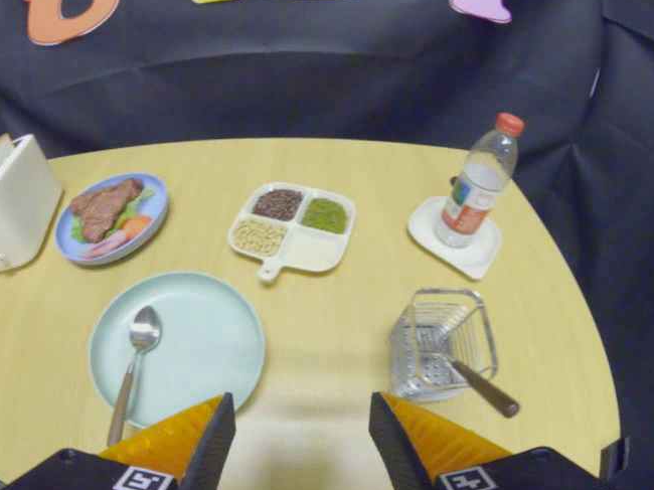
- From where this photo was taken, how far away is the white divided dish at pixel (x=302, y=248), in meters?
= 0.427
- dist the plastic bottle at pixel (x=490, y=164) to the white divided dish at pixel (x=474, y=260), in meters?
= 0.166
